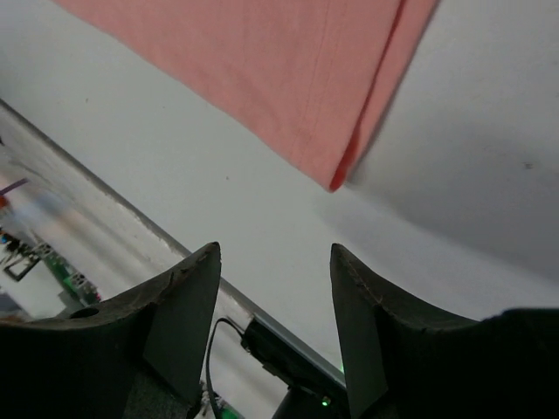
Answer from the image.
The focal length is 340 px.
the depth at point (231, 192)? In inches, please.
9.2 in from the camera.

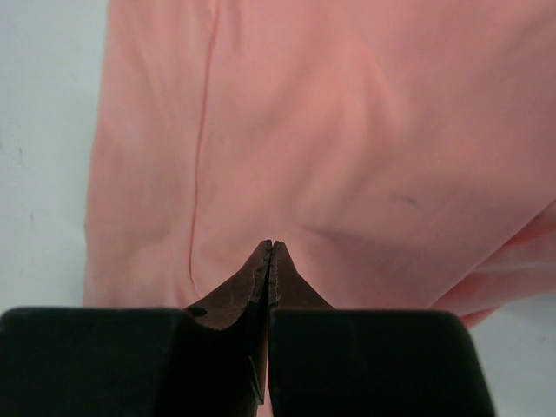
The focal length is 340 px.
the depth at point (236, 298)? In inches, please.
3.3 in from the camera.

